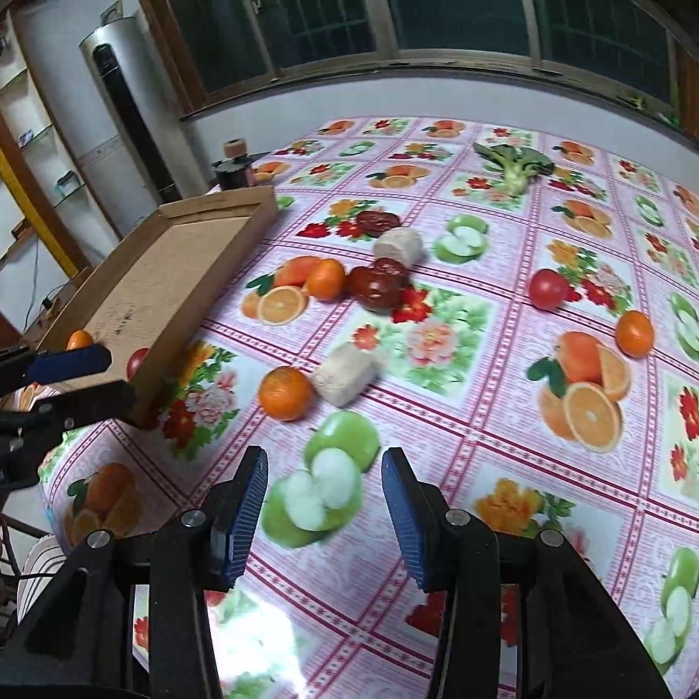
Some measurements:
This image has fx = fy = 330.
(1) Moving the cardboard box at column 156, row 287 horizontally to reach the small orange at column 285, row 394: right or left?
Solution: right
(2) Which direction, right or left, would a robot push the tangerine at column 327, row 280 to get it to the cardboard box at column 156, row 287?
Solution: left
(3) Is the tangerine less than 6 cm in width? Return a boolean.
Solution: true
